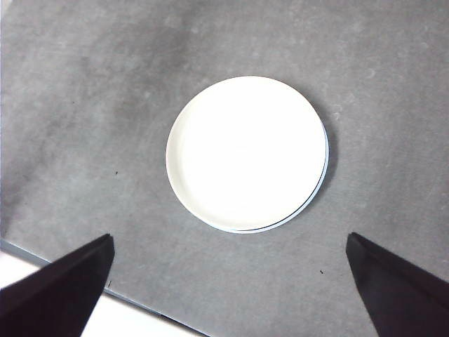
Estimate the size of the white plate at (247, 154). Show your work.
True size ≈ 20.1 cm
Edge pixels: (190, 211), (304, 97)
Size in the image = √((304 - 190)² + (211 - 97)²) = 161 px
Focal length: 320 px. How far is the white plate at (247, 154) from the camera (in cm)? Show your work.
Distance = focal length × true size / size in the image = 320 × 20.1 / 161 = 40.0 cm
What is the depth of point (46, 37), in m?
0.644
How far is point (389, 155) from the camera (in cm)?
37.3
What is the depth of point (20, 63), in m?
0.641
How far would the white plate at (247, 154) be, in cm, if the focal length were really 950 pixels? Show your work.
Distance = focal length × true size / size in the image = 950 × 20.1 / 161 = 118.6 cm
